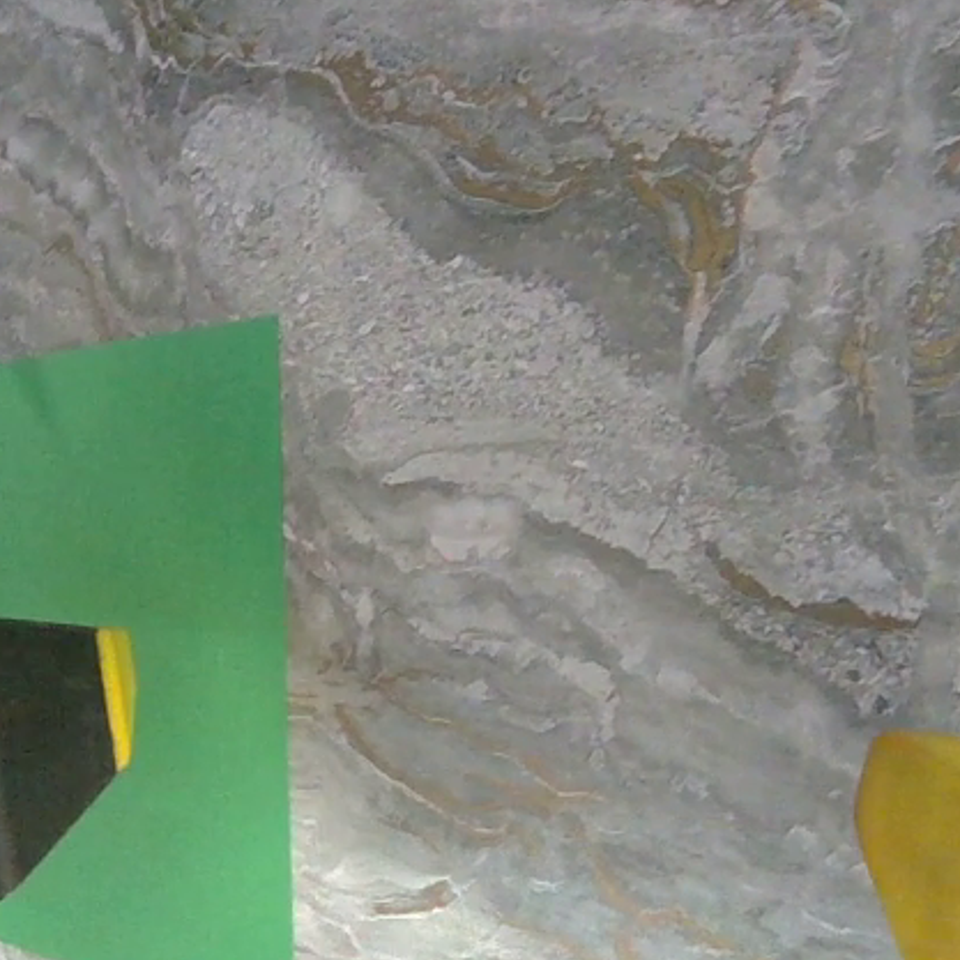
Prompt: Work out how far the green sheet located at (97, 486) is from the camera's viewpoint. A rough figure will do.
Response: 28 centimeters

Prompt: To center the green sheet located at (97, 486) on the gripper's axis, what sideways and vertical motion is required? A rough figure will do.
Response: 10 centimeters left; 6 centimeters down

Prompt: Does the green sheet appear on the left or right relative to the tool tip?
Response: left

